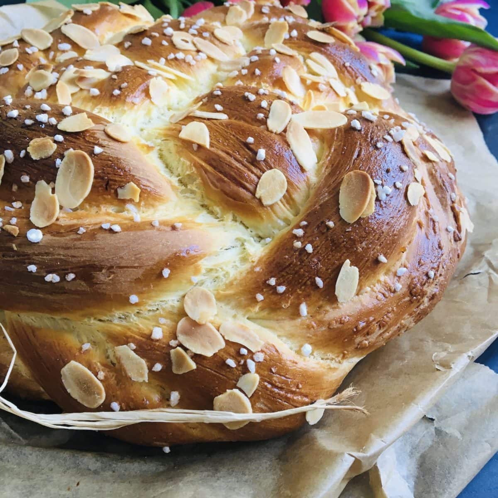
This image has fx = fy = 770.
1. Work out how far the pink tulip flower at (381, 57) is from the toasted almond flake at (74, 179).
0.188 m
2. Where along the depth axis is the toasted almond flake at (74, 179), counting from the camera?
0.270 m
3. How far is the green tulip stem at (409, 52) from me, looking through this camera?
0.436 m
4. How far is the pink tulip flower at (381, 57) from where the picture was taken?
0.389 m
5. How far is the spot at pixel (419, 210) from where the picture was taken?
0.289 m
